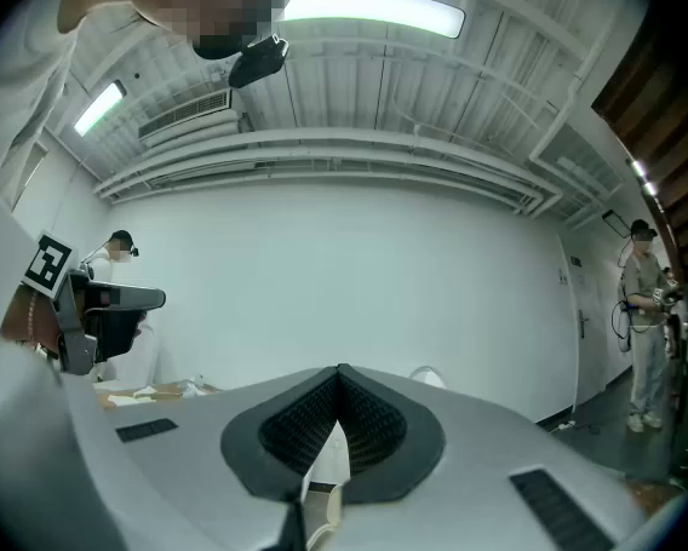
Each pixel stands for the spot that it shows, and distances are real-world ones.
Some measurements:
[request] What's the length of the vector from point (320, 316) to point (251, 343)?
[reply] It comes to 20.4 inches.
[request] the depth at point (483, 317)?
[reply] I'd estimate 46.7 inches.
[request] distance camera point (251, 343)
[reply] Its depth is about 44.4 inches.
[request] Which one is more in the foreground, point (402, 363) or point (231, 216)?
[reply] point (402, 363)
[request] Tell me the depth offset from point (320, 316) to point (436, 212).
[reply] It's 11.7 inches farther away.
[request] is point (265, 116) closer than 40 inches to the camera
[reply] no
